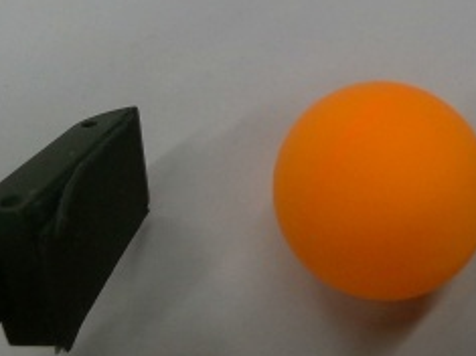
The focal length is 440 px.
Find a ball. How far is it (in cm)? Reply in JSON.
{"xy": [383, 189], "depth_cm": 7.2}
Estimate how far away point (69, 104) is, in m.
0.12
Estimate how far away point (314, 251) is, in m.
0.08
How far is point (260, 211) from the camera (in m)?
0.10
